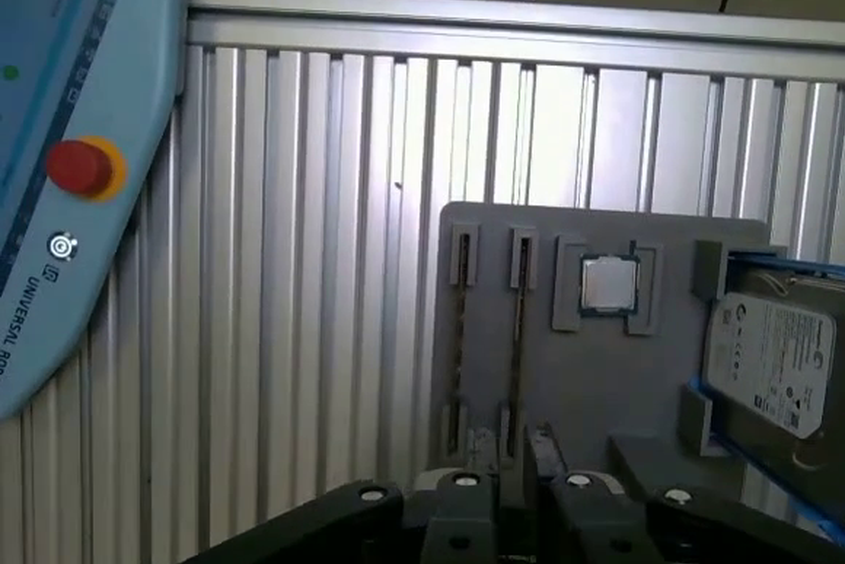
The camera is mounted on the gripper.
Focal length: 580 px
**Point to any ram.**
(x=517, y=347)

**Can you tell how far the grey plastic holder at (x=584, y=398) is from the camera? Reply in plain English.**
36.8 cm.

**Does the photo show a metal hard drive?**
yes

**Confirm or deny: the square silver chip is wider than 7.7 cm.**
no

